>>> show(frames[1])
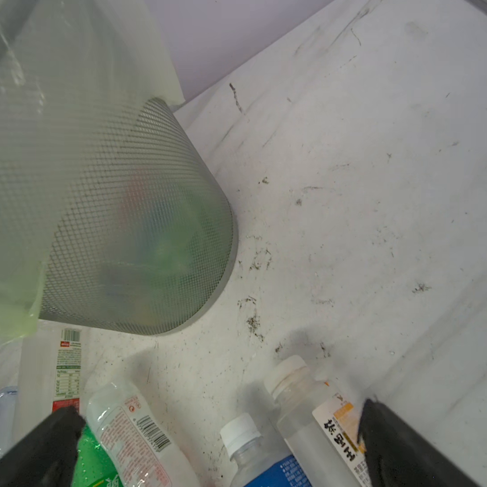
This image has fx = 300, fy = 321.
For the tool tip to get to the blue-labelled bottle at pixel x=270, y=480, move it 3.7 cm to the right, 14.5 cm down and 6.1 cm forward.
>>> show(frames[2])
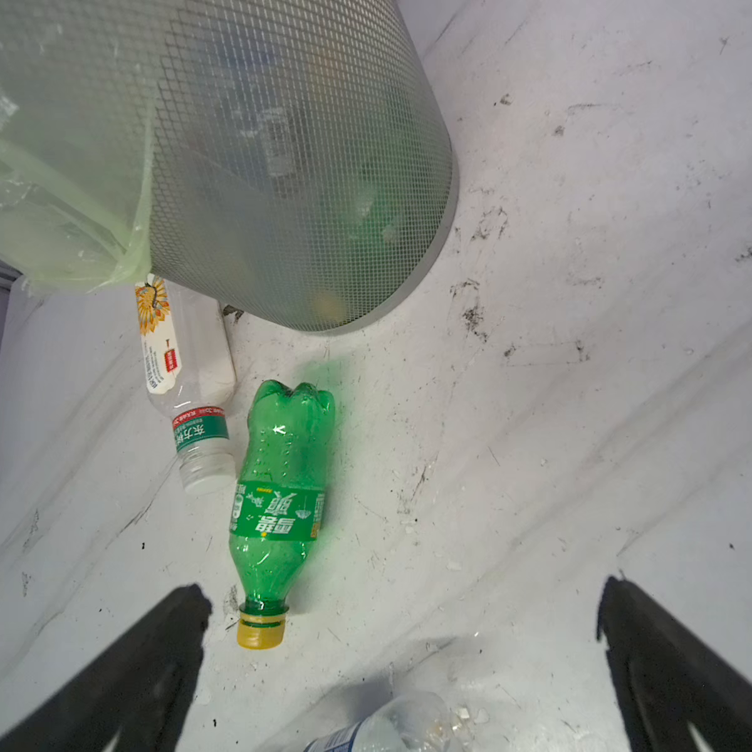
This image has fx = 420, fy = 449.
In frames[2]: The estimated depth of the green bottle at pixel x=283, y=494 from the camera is 27.5 cm.
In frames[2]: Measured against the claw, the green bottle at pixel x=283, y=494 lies left.
